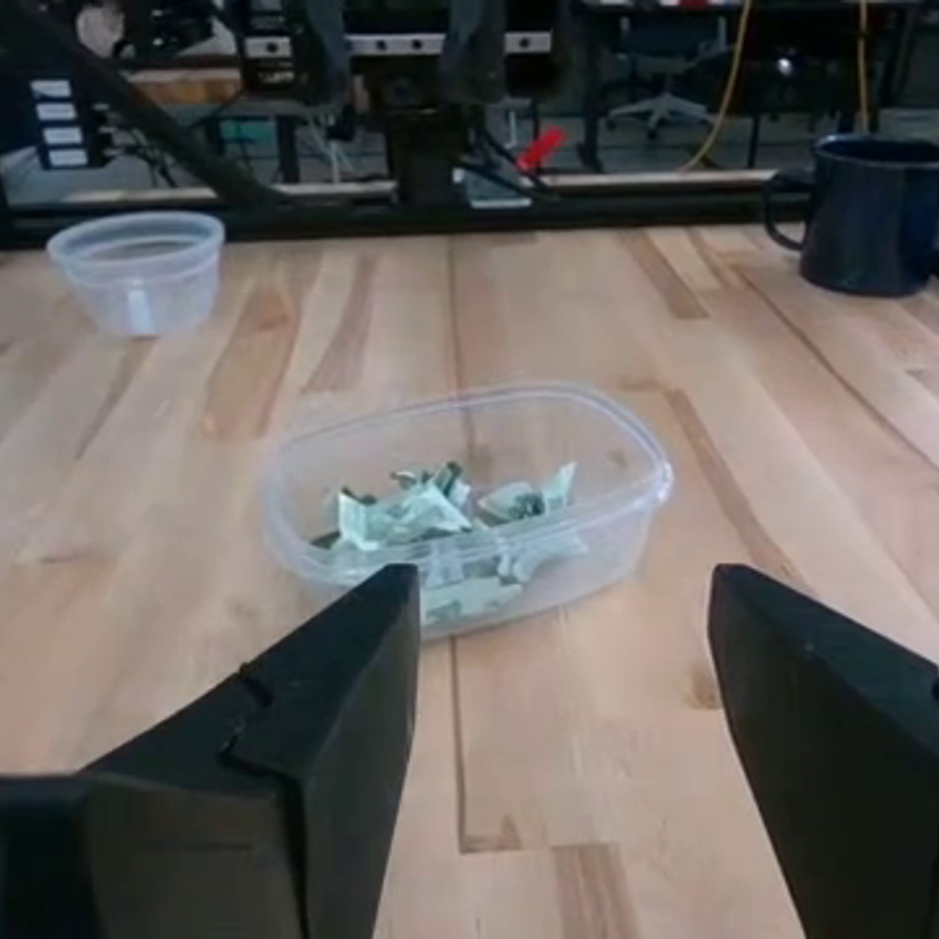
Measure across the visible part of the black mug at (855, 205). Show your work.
Actual span ~ 11.1 cm
Edges: (835, 290), (873, 136)
Span in the image = sqrt((873 - 835)**2 + (290 - 136)**2) = 159 px
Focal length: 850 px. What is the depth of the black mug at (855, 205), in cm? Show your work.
Depth = focal length * actual span / span in the image = 850 * 11.1 / 159 = 59.3 cm
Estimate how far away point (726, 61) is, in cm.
343.4
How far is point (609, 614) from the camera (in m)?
0.312
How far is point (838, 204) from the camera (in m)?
0.565
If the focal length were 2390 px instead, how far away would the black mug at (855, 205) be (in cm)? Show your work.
Depth = focal length * actual span / span in the image = 2390 * 11.1 / 159 = 166.8 cm
